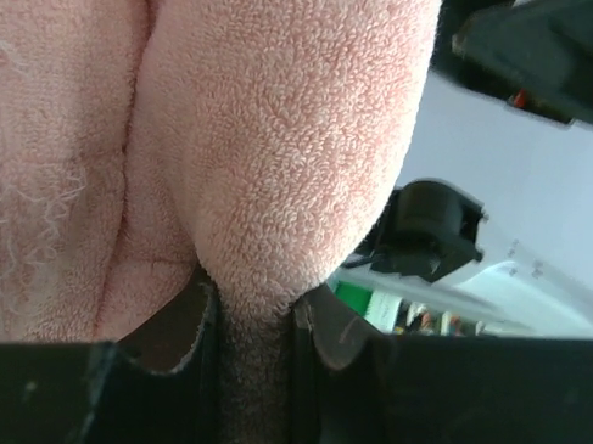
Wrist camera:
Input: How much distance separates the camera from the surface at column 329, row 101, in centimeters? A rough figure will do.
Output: 11
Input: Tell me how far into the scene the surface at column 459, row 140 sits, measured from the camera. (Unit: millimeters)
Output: 727
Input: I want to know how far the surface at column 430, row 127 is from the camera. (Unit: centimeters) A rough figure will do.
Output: 73
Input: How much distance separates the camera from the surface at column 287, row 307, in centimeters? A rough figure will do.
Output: 10
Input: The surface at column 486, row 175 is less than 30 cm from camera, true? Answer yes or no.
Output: no
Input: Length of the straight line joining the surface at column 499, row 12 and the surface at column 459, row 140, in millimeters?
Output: 560
